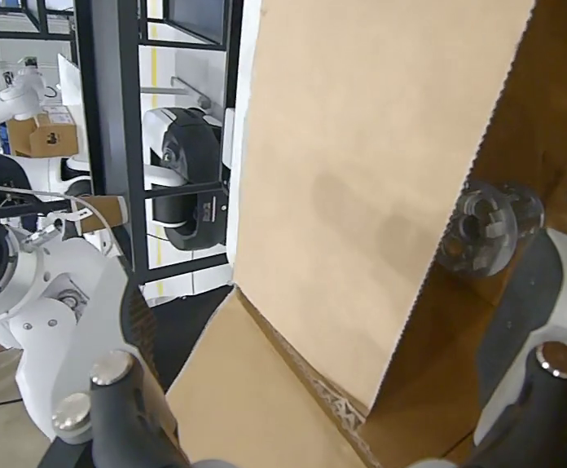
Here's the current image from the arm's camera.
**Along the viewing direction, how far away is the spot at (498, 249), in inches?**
In this image, the depth of the spot at (498, 249) is roughly 7.8 in.

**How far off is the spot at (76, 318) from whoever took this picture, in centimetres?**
Relative to the camera, the spot at (76, 318) sits at a depth of 37.7 cm.

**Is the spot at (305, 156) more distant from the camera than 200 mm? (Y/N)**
N

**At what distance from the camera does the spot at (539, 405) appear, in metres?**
From the viewpoint of this photo, the spot at (539, 405) is 0.064 m away.

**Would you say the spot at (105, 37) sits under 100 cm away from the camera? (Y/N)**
Y

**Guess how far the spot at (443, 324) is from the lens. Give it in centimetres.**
In this image, the depth of the spot at (443, 324) is roughly 23.6 cm.

